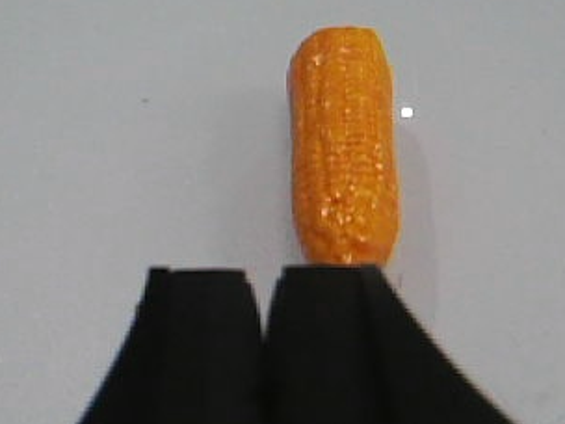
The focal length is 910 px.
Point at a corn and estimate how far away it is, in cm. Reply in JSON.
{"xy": [341, 77], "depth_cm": 36.2}
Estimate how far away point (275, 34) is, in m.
0.482
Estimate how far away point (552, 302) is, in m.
0.313
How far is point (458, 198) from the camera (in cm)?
36.1
